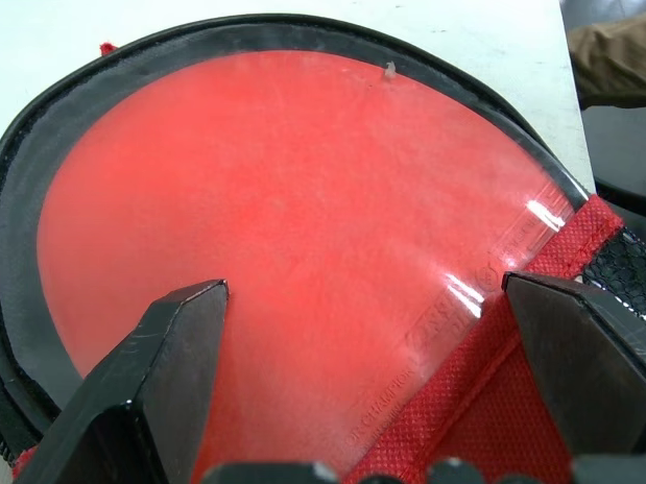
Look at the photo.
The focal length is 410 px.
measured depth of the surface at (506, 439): 9.1 centimetres
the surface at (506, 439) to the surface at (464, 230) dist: 5.8 centimetres
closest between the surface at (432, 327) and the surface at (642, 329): The surface at (642, 329)
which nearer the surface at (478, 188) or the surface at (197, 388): The surface at (197, 388)
